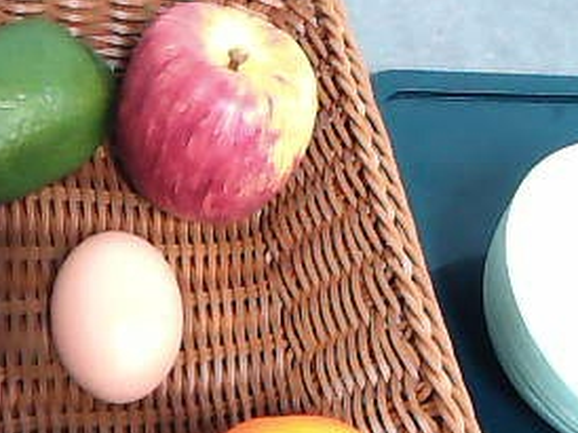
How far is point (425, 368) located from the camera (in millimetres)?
321

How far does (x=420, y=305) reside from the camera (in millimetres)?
332

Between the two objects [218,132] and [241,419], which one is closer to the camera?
[218,132]

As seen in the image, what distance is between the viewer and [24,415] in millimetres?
316

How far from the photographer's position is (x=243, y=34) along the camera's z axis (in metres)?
0.347

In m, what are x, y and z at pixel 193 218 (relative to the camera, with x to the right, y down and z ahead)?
(-0.036, 0.001, 0.358)

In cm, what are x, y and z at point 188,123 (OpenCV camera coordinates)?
(-3.4, -3.1, 32.6)

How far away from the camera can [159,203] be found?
0.357m

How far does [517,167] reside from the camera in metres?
0.474

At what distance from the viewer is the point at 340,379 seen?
1.141ft

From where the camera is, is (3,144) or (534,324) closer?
(3,144)

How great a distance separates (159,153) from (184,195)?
0.019 meters

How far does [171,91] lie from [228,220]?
5.7 centimetres

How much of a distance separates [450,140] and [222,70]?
0.555 feet

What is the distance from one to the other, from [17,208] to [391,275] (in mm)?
141

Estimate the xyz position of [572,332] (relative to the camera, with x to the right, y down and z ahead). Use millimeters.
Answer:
(125, 52, 426)

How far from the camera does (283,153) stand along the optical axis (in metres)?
0.342

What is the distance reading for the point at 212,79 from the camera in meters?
0.325

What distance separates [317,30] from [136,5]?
7.2 cm

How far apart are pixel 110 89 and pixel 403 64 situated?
0.599 ft

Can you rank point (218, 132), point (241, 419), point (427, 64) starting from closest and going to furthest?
point (218, 132) → point (241, 419) → point (427, 64)

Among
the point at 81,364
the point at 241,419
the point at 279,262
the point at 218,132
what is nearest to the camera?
the point at 81,364
